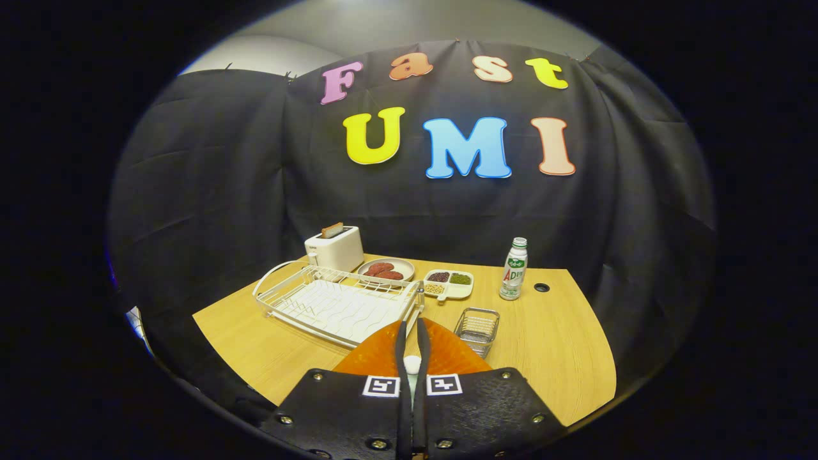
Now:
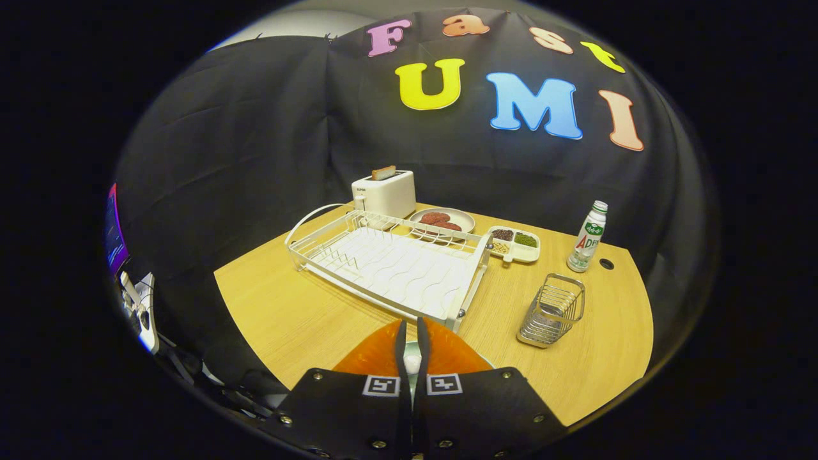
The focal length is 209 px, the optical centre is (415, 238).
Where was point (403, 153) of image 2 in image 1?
[350, 207]
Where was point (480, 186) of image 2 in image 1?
[420, 233]
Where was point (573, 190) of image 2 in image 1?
[506, 225]
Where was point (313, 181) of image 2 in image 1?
[272, 232]
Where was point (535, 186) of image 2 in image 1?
[469, 228]
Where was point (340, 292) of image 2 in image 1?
[303, 334]
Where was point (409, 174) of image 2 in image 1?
[355, 229]
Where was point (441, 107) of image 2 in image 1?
[383, 160]
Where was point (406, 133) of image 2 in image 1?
[352, 188]
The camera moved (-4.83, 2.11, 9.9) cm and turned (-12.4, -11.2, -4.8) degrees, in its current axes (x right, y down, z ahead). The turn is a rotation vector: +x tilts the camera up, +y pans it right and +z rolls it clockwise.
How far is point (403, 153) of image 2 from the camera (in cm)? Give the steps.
In image 1: (350, 207)
Lens distortion: too large to triangulate
Estimated depth ~ 80.5 cm
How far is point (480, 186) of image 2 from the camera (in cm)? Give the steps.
In image 1: (420, 233)
Lens distortion: too large to triangulate
Estimated depth ~ 75.1 cm
